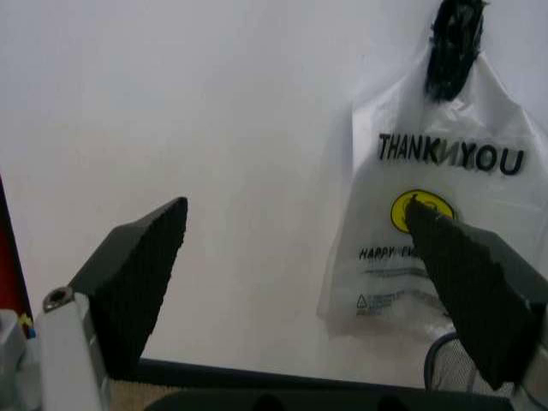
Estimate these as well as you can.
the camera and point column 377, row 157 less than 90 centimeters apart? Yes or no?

Yes.

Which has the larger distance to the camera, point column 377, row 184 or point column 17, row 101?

That would be point column 17, row 101.

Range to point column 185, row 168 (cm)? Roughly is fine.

About 50 centimeters from the camera.

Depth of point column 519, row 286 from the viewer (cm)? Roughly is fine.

Around 7 centimeters.

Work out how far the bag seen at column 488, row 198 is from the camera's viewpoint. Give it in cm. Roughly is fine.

About 43 centimeters from the camera.

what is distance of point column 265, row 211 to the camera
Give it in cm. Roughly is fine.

Estimated at 51 centimeters.

